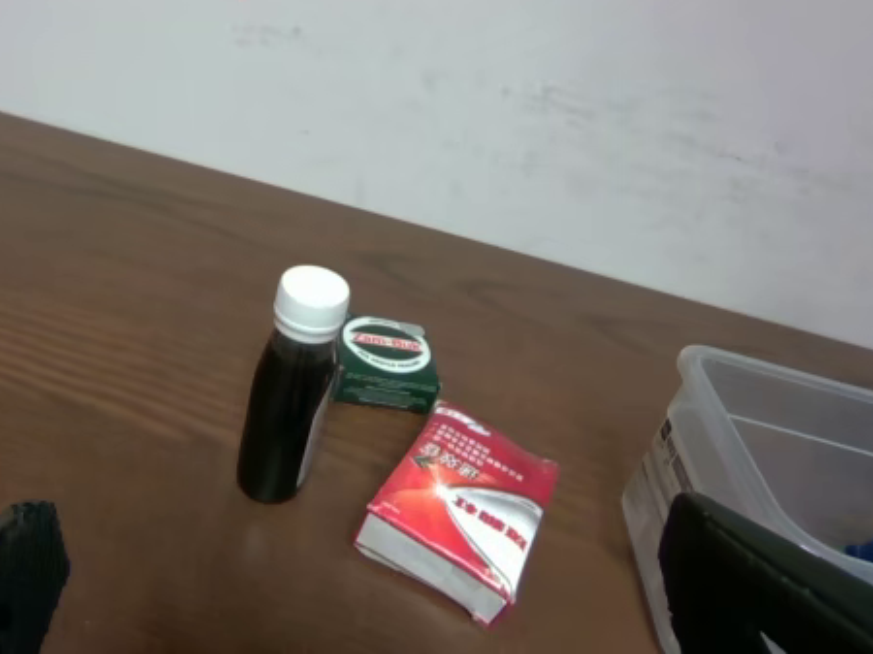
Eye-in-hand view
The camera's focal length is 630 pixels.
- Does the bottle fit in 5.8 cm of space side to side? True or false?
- True.
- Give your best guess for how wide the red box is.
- Approximately 6.6 cm.
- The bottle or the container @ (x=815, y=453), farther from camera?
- The container.
